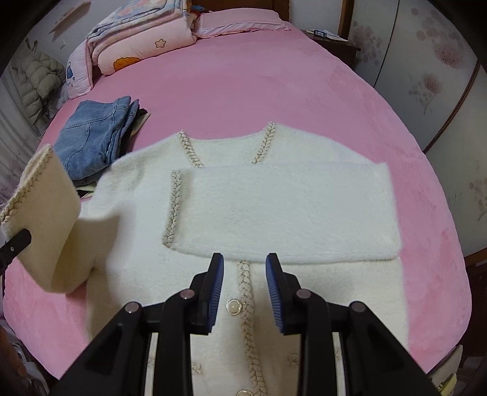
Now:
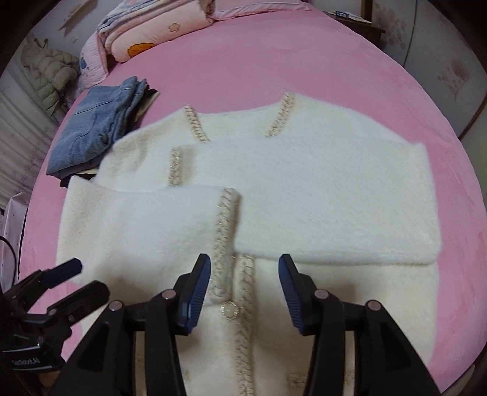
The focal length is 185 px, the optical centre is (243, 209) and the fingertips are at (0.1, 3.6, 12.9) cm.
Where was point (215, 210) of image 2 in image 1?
[215, 225]
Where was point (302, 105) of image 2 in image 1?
[283, 135]
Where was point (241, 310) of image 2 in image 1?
[244, 306]
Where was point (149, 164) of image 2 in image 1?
[148, 184]
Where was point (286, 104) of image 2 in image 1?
[269, 133]
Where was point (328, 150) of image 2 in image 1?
[305, 174]
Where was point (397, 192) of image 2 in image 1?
[363, 205]
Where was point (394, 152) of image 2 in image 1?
[361, 173]
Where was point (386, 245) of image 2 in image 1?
[354, 247]
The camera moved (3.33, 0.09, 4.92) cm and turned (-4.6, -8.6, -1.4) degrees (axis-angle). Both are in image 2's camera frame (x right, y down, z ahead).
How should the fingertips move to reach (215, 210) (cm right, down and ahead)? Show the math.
Same point in image 1: (215, 225)
Lens distortion: small
Corrected for the turn = (215, 225) rotated by (4.6, 8.6, 1.4) degrees = (243, 210)
Disparity in x = 243 - 215 = 28 px
Pixels from centre = 243 - 243 = 0 px
Depth = (focal length * move right - pixels from centre * move ahead) / disparity = (185 * 3.33 - 0 * 4.92) / 28 = (616.05 - 0) / 28 = 616.05 / 28 = 22.0 cm
Right of the camera = (x - centre x) * depth / focal length = (215 - 243) * 22.0 / 185 = -3.3 cm
Down from the camera = (y - centre y) * depth / focal length = (210 - 209) * 22.0 / 185 = 0.1 cm
Offset = (right, down, depth) - fingertips = (-3.3, 0.1, 22.0) - (0.1, 3.6, 12.9) = (-3.4, -3.5, 9.1) cm
Between the fingers? no
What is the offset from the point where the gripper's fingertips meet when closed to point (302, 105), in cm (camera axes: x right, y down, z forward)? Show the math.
Same point in image 1: (283, 135)
Lens distortion: too large to triangulate
Depth by eye ≈ 26.0 cm
Right of the camera ≈ 9.7 cm
Down from the camera ≈ -17.1 cm
Offset = (right, down, depth) - fingertips = (9.7, -17.1, 26.0) - (0.1, 3.6, 12.9) = (9.6, -20.7, 13.1) cm
Between the fingers? no
